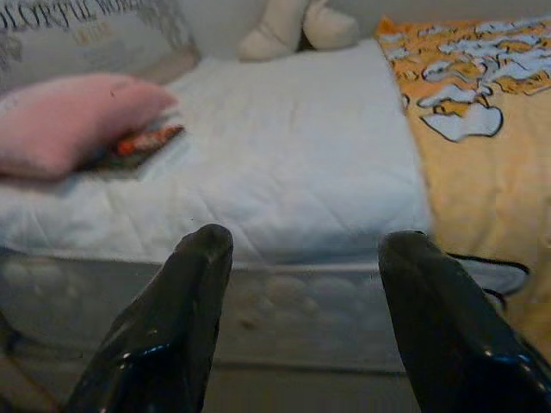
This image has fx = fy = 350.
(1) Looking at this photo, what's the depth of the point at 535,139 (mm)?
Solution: The estimated depth of the point at 535,139 from the camera is 470 mm.
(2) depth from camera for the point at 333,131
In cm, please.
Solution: From where the picture was taken, the point at 333,131 is about 63.0 cm away.
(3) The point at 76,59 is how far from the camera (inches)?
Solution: Along the camera's viewing axis, the point at 76,59 is 37.6 in out.
